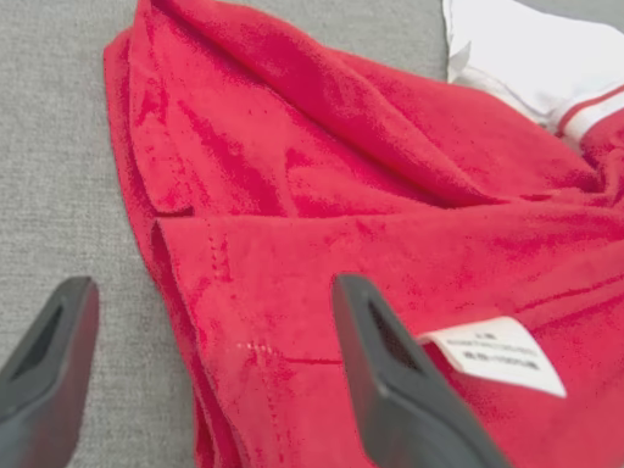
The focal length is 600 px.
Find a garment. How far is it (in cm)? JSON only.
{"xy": [574, 196], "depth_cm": 19.0}
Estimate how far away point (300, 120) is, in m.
0.216
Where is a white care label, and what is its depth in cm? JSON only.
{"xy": [492, 352], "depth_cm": 13.0}
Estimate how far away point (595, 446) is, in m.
0.141
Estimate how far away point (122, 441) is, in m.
0.143
